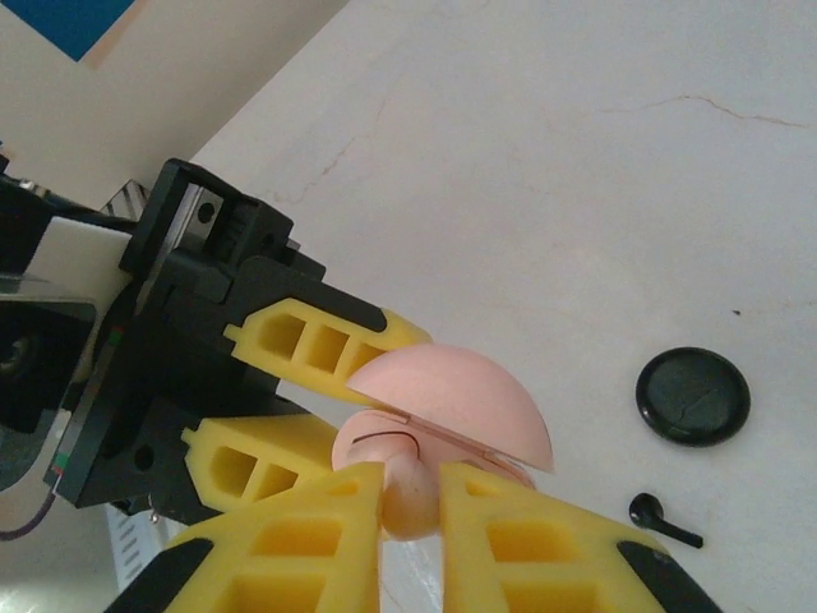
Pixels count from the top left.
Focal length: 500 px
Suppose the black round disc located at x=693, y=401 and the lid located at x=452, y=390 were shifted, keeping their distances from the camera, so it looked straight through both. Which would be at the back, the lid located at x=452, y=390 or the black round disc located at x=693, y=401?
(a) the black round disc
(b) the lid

(a) the black round disc

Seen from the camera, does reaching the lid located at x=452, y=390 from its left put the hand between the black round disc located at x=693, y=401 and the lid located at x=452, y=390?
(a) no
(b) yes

(a) no

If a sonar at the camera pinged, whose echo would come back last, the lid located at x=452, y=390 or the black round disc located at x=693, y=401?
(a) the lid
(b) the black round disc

(b) the black round disc

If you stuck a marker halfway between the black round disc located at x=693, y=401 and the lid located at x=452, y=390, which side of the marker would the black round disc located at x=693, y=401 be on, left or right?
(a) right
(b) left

(a) right

